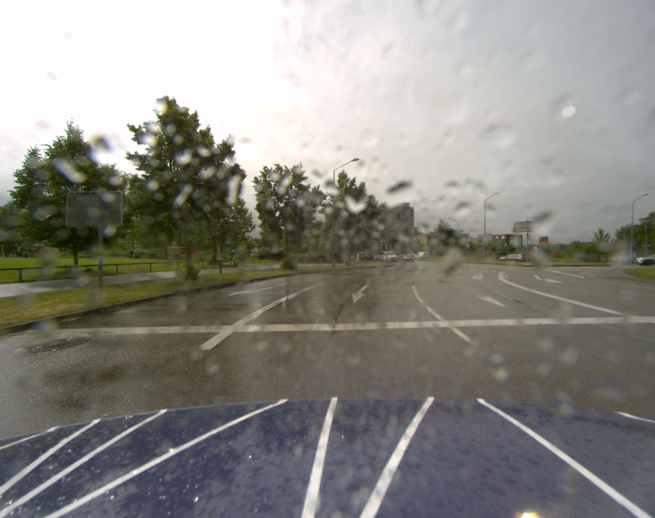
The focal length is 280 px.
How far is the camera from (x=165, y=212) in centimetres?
1567

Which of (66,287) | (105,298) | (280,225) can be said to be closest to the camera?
(105,298)

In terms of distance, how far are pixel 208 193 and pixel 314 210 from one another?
10.2 m

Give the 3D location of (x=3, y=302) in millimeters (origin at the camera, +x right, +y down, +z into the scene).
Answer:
(-10271, 1384, 9388)

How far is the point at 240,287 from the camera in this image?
14.5m

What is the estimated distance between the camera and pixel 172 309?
8.77 metres

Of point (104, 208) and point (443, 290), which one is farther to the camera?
point (443, 290)

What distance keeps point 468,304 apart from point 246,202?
25.9m

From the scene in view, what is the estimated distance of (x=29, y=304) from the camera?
9.31 m

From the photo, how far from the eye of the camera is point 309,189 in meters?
23.6

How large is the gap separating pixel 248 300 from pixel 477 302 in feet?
25.2

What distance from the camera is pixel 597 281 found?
1464cm

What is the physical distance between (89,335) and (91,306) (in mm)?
3365

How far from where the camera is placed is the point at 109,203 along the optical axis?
9011 mm

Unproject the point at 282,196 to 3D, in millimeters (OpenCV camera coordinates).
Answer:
(-3578, -5005, 23051)

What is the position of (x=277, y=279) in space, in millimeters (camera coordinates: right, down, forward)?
(-3123, 1301, 18092)

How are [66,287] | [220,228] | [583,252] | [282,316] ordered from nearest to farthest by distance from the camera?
[282,316]
[66,287]
[220,228]
[583,252]

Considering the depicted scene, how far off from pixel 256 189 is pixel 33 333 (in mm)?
18907

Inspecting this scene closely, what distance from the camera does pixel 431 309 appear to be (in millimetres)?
8163

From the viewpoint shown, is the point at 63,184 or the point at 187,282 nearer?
the point at 187,282

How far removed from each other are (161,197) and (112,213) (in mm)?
3736

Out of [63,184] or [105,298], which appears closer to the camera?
[105,298]

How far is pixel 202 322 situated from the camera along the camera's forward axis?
700 centimetres
